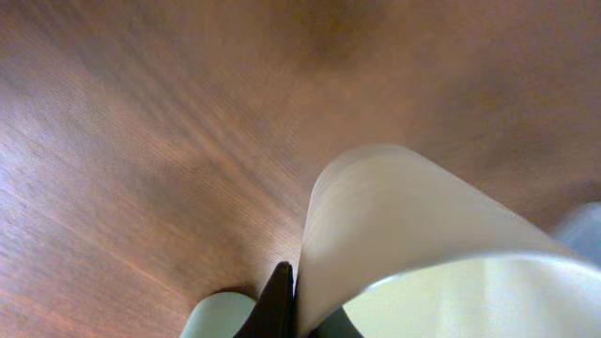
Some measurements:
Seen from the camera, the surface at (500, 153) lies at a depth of 21.7 centimeters.
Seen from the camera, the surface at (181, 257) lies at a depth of 22.3 centimeters.
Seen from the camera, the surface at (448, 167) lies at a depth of 21.6 centimeters.
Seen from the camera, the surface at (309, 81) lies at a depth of 18.8 centimeters.
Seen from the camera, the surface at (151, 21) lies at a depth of 17.0 centimeters.
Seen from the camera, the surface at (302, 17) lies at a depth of 17.7 centimeters.
